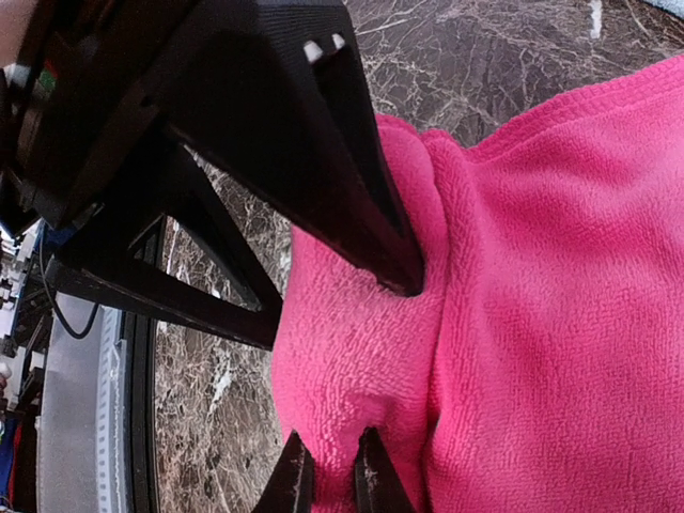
Quick one: lateral offset from the jaws to the pink towel at (521, 387), in cm? A rough figure will do.

right 5 centimetres

Give me the depth of the pink towel at (521, 387). (Unit: cm) A rough figure will do.

8 centimetres

